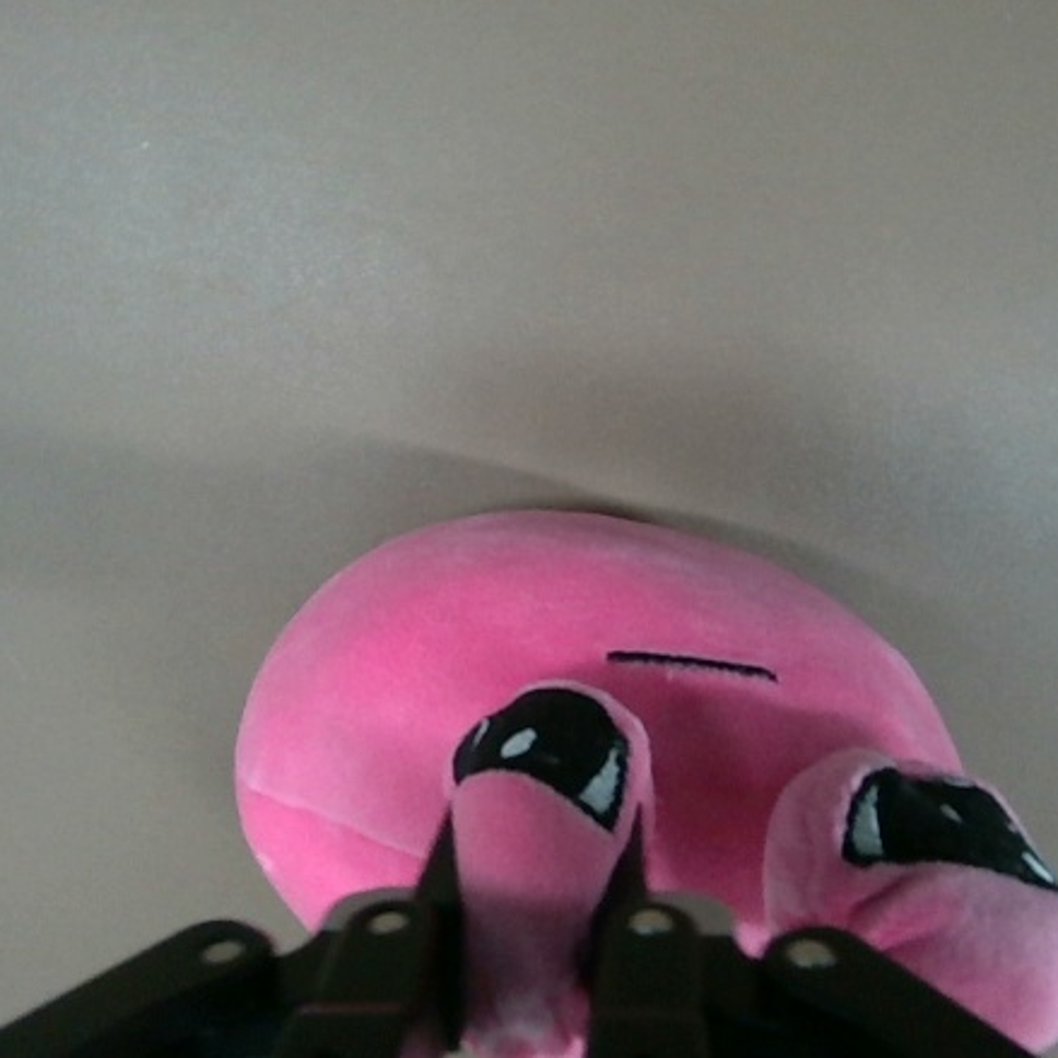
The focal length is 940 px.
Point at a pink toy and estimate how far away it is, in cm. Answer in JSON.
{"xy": [729, 707], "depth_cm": 18.8}
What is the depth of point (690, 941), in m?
0.115
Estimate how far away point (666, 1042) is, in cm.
9.0
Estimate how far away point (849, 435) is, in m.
0.302
